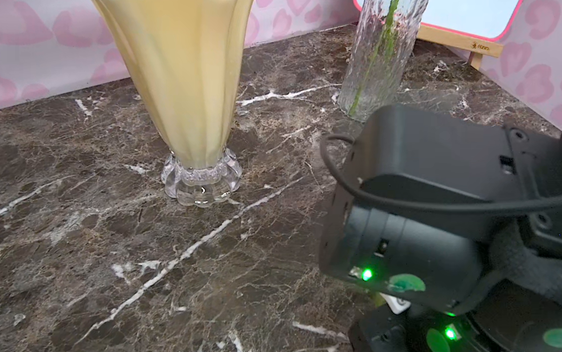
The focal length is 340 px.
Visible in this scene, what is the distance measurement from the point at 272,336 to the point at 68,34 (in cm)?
45.3

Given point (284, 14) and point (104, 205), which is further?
point (284, 14)

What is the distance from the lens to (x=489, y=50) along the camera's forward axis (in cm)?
60.2

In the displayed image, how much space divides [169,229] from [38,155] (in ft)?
0.624

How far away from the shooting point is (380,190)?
0.363 ft

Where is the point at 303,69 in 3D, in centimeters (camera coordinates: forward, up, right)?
(57.4, 16.0, 3.7)

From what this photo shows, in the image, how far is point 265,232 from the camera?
364 millimetres

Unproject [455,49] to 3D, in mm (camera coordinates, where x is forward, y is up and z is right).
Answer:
(660, 222, 336)

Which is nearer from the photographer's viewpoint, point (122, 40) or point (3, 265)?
point (122, 40)

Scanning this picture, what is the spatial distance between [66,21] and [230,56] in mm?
323

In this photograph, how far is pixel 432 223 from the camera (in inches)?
4.43

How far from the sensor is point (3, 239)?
0.339 metres

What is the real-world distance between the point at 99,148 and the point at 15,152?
0.090 meters

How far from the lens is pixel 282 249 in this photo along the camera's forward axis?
13.86 inches

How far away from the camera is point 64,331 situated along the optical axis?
28.6 centimetres

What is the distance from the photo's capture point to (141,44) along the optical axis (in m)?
0.243

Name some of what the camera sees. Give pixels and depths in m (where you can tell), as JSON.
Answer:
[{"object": "bare wood easel", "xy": [466, 46], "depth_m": 0.598}, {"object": "yellow vase", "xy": [180, 73], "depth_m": 0.266}, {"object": "clear vase", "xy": [391, 36]}]

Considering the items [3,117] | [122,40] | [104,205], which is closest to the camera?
[122,40]
